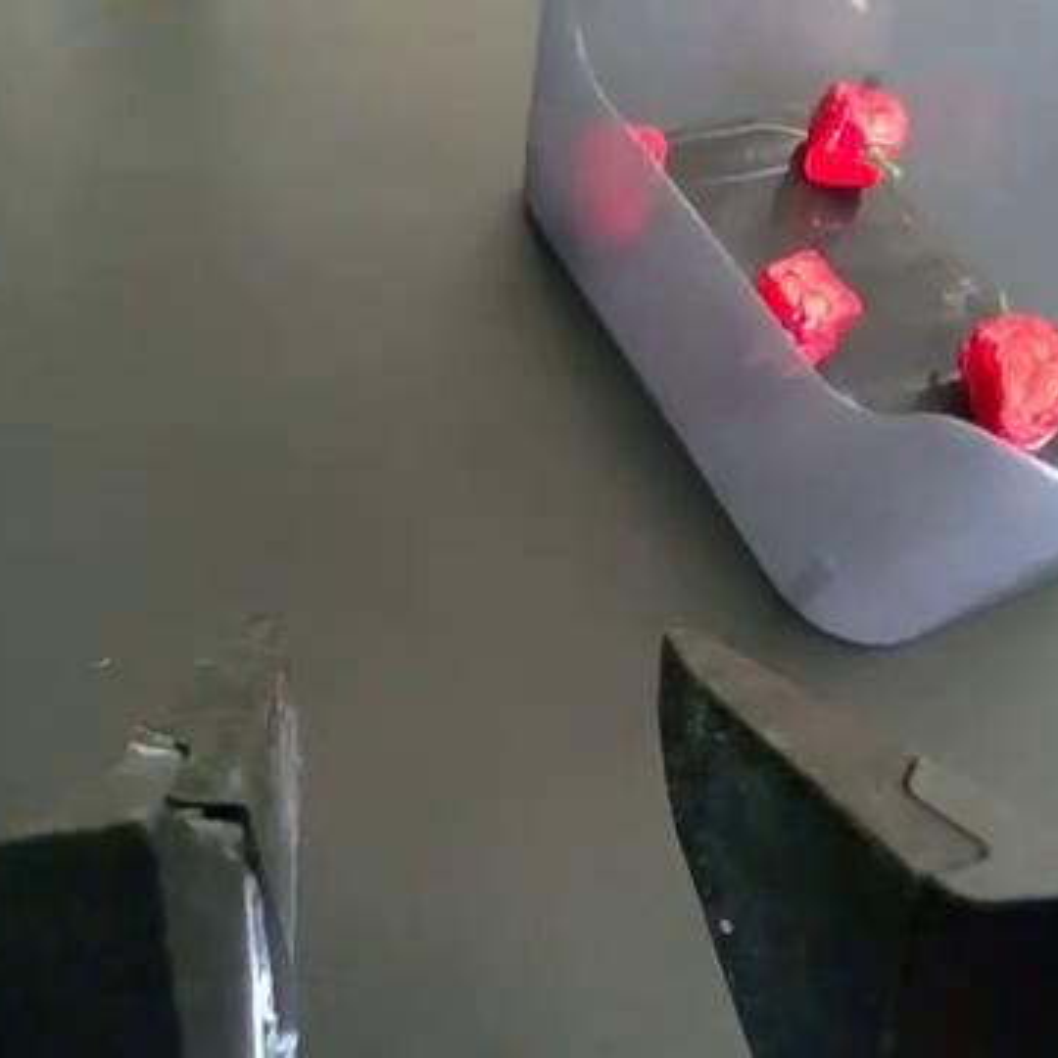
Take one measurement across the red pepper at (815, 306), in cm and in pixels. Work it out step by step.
Physical span ≈ 2.6 cm
Opposite edges: (783, 259), (838, 338)
Span in the image = sqrt((838 - 783)^2 + (338 - 259)^2) = 96 px
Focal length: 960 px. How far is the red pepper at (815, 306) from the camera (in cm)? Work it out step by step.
Depth = focal length * physical span / span in the image = 960 * 2.6 / 96 = 26.0 cm
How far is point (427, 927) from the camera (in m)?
0.186
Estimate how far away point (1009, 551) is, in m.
0.184
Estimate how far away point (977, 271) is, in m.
0.299
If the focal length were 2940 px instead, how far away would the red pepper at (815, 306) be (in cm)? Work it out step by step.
Depth = focal length * physical span / span in the image = 2940 * 2.6 / 96 = 79.6 cm
